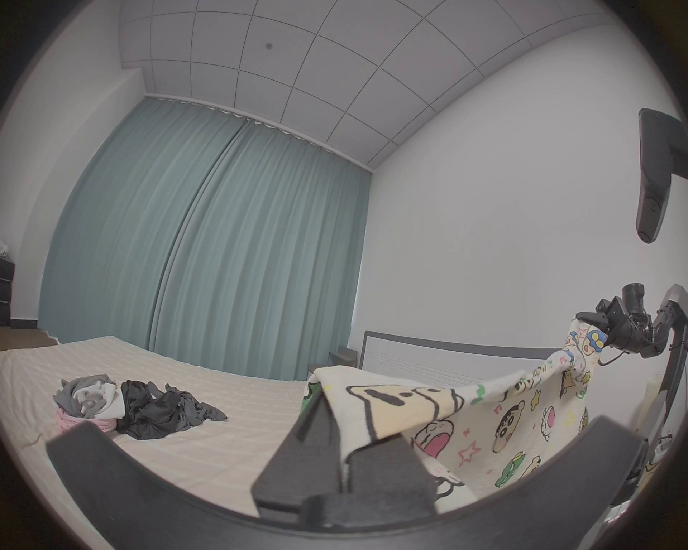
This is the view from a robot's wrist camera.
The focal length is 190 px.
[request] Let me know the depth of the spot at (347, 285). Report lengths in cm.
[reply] About 192.9 cm from the camera.
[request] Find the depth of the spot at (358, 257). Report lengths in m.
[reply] Roughly 2.041 m.
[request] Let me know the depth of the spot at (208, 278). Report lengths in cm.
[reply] I'd estimate 129.4 cm.
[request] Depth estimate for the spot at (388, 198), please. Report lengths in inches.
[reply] I'd say 73.2 in.
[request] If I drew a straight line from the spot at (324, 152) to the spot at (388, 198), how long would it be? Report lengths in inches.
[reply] It comes to 41.5 in.
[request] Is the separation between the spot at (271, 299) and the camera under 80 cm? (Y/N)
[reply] N.
